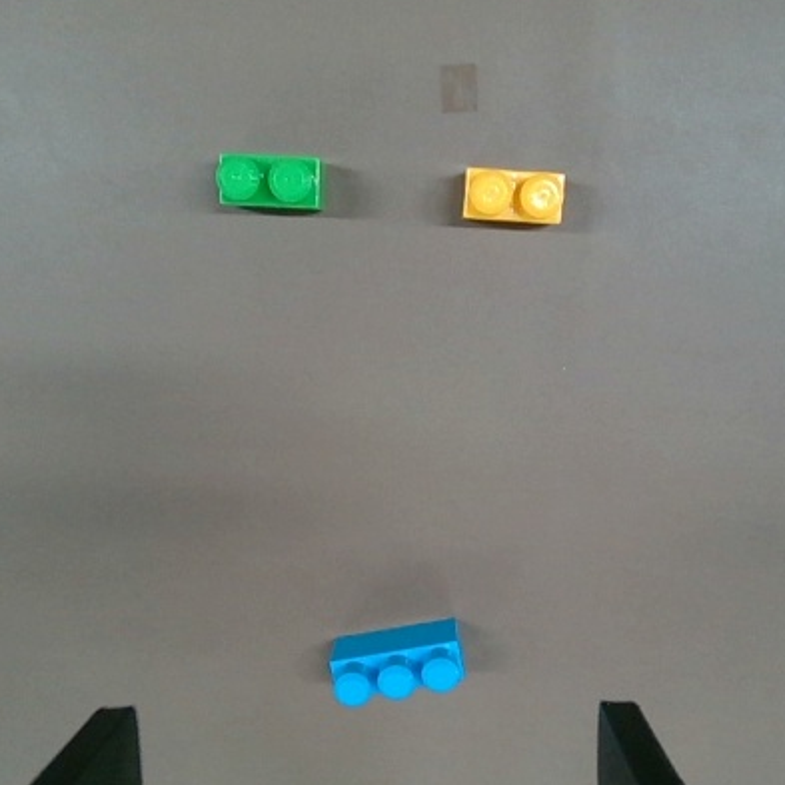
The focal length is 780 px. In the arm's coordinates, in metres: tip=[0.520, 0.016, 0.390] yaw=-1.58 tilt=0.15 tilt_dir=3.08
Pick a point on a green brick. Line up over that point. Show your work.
Green brick: pixel (280, 182)
Going straight down, the gripper lands at: (411, 381)
Gap right in the image ~ -0.076 m
Gap up in the image ~ 0.133 m
Image right, in the arm's axes = (cos(yaw), sin(yaw)) = (cos(-1.58), sin(-1.58)) = (-0.009, -1.000)
Image up, in the arm's axes = (-sin(yaw), cos(yaw)) = (1.000, -0.009)
Move = gap right * image right + gap up * image up = -0.076 * (-0.009, -1.000) + 0.133 * (1.000, -0.009) = (0.134, 0.075) m
Target = tip + move = (0.520, 0.016) + (0.134, 0.075) = (0.654, 0.091) m
Length of the move = sqrt(0.134**2 + 0.075**2) = 0.154 m
Already lined up (within 0.02 m)? 0.154 >= 0.02, so no
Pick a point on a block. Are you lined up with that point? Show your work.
Block: pixel (390, 662)
Going straight down, the gripper lands at: (411, 381)
Gap right in the image ~ -0.019 m
Gap up in the image ~ -0.197 m
Image right, in the arm's axes = (cos(yaw), sin(yaw)) = (cos(-1.58), sin(-1.58)) = (-0.009, -1.000)
Image up, in the arm's axes = (-sin(yaw), cos(yaw)) = (1.000, -0.009)
Move = gap right * image right + gap up * image up = -0.019 * (-0.009, -1.000) + (-0.197) * (1.000, -0.009) = (-0.197, 0.021) m
Target = tip + move = (0.520, 0.016) + (-0.197, 0.021) = (0.323, 0.037) m
Length of the move = sqrt((-0.197)**2 + 0.021**2) = 0.198 m
Lined up (within 0.02 m)? 0.198 >= 0.02, so no
